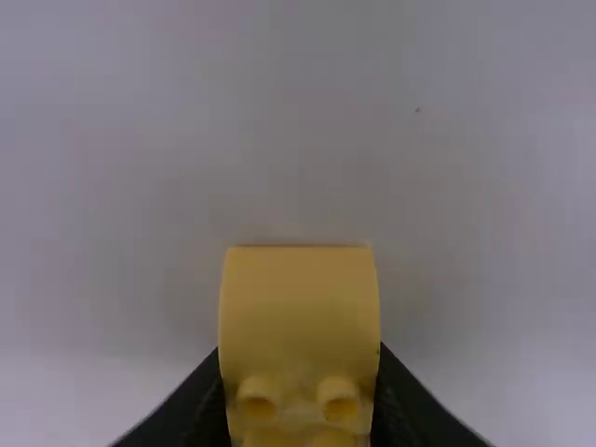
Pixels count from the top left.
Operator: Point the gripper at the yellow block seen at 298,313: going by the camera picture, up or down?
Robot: up
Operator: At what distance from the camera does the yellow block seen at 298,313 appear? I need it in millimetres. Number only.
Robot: 73
